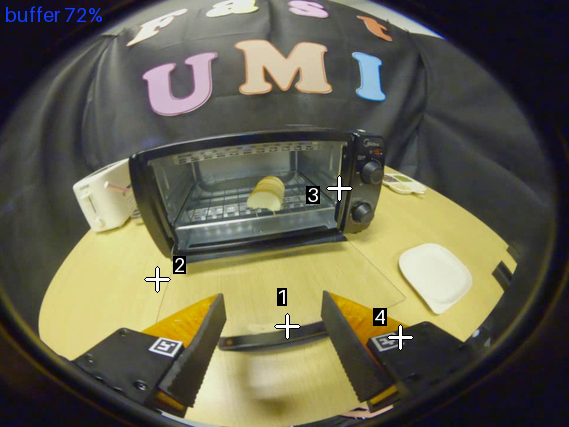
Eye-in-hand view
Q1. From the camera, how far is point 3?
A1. 11.5 in

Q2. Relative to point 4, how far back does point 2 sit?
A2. 7.1 in

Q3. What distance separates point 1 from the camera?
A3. 7.5 in

